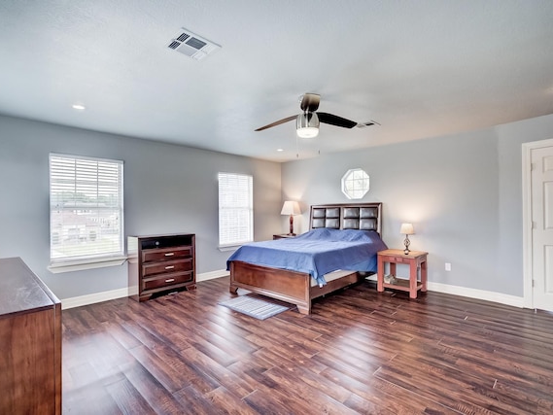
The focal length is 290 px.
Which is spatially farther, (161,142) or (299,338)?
(161,142)

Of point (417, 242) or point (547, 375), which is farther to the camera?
point (417, 242)

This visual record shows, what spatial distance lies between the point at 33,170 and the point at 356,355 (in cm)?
439

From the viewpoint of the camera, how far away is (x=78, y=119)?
3.67 metres

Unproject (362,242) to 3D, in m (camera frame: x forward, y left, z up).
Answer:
(4.80, -1.40, -0.57)

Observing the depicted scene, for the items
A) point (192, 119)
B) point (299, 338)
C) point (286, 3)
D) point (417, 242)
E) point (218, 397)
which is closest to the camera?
point (286, 3)

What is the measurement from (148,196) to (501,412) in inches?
190

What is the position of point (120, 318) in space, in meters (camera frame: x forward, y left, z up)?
(3.57, 1.92, -1.37)

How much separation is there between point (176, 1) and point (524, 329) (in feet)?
14.3

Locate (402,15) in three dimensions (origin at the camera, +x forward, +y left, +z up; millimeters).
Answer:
(1781, -768, 1171)

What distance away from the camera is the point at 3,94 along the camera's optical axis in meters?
2.90

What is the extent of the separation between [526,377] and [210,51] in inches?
136

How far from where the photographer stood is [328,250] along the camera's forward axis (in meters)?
4.07

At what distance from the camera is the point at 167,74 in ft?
8.30

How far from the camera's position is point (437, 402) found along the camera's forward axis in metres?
1.98

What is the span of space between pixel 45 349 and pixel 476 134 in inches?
207

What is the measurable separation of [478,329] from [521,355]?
0.55 metres

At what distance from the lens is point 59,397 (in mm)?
1175

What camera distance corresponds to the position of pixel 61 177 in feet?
12.9

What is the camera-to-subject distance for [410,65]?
240 centimetres

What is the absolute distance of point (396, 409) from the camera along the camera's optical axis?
192 centimetres

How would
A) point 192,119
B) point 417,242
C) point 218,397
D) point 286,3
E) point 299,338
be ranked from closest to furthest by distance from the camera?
point 286,3 → point 218,397 → point 299,338 → point 192,119 → point 417,242
